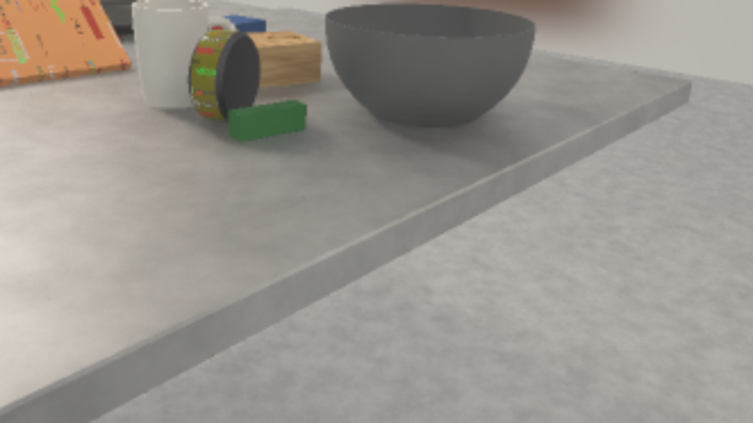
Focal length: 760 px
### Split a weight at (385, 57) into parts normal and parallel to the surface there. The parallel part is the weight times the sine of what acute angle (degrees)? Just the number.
82

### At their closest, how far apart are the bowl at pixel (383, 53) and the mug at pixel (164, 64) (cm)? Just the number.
9.2

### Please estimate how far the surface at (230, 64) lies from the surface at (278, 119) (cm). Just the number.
6.6

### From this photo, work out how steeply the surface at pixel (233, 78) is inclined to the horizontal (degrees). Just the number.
90

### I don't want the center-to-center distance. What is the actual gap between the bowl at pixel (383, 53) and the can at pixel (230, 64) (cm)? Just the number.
6.7

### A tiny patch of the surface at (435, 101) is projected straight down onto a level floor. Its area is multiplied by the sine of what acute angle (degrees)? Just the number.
34

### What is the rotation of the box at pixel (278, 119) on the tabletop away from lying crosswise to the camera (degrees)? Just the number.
40

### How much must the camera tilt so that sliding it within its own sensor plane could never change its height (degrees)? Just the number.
67

